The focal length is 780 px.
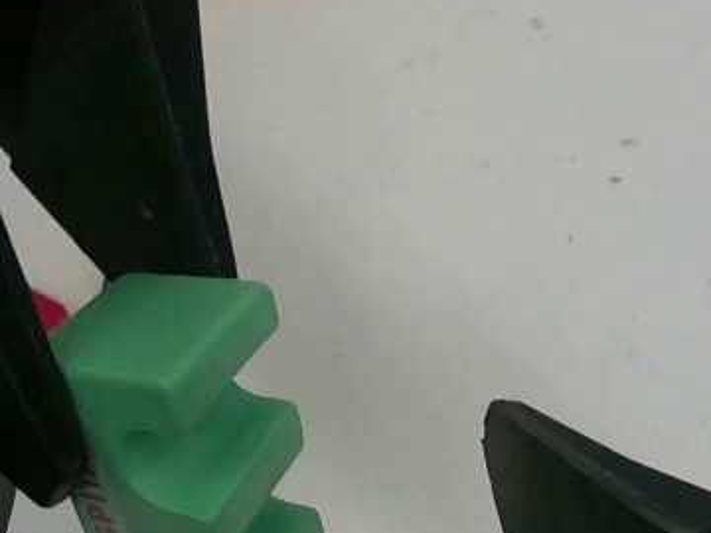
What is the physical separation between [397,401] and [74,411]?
10.23 inches

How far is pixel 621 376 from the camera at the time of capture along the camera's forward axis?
1.246 ft

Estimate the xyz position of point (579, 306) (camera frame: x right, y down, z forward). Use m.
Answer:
(0.108, 0.020, 0.393)

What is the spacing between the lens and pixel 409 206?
15.99 inches

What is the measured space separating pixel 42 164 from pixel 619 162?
13.98 inches

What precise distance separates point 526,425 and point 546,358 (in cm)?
25.7

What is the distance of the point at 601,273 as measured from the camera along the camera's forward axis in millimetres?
403

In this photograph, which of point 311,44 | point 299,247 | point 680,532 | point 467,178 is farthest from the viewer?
point 311,44

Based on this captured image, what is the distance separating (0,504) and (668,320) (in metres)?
0.343

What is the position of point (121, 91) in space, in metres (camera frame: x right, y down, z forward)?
(-0.040, -0.030, 0.129)

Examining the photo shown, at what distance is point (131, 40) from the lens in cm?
12.5

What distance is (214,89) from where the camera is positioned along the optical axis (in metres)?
0.423

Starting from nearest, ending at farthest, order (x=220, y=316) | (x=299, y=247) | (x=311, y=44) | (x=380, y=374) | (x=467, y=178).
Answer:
(x=220, y=316) → (x=380, y=374) → (x=299, y=247) → (x=467, y=178) → (x=311, y=44)

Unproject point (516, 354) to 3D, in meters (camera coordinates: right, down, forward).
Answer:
(0.075, 0.042, 0.377)

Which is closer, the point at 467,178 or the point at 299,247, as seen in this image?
the point at 299,247

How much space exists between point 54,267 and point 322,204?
13.7 cm

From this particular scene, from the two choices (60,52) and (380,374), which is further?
(380,374)

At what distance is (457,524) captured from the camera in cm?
33.8

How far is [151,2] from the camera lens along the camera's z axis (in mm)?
125

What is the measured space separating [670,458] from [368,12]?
0.288 m

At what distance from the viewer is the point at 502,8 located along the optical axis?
0.476 m

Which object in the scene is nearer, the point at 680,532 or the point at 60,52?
the point at 680,532

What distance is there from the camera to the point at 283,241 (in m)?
0.387
